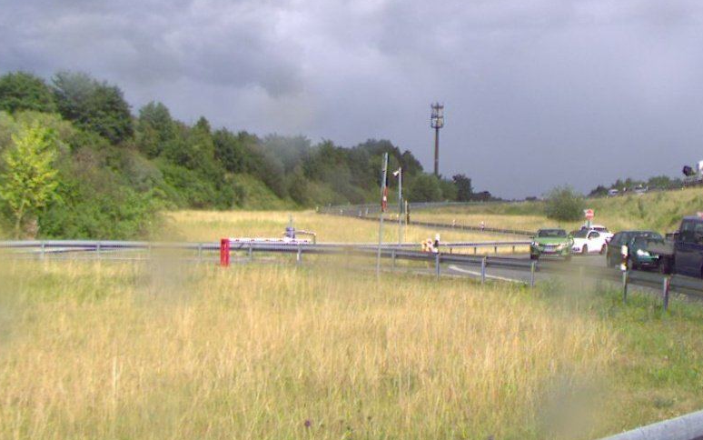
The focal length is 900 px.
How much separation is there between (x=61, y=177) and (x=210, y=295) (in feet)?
110

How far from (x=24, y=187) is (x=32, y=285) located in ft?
81.8

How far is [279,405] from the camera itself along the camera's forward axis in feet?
30.3

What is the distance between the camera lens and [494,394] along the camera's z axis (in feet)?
29.0

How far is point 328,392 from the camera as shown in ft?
32.1

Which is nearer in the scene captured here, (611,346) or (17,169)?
(611,346)

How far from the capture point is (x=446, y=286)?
25579 millimetres

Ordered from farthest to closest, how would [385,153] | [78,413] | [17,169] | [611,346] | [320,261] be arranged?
1. [17,169]
2. [320,261]
3. [385,153]
4. [611,346]
5. [78,413]

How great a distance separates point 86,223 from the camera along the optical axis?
52.5 m

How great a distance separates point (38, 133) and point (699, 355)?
143ft

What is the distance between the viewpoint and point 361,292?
23815mm

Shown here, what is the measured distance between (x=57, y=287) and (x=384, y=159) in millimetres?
10464

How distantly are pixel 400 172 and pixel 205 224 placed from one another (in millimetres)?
43144

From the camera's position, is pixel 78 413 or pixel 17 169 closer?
pixel 78 413

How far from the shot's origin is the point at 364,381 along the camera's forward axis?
35.3ft

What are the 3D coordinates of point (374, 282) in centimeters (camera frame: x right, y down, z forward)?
(70, 174, 2600)

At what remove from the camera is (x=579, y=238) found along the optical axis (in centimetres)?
4968

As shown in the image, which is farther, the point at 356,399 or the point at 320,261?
the point at 320,261

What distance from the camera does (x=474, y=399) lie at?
822 centimetres

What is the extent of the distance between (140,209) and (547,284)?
3757cm

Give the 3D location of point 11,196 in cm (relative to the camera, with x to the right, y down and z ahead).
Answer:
(-1922, -124, 5203)

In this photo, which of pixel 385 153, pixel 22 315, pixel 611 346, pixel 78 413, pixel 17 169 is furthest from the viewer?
pixel 17 169

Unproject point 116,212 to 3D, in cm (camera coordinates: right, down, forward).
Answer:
(-1449, -43, 5652)
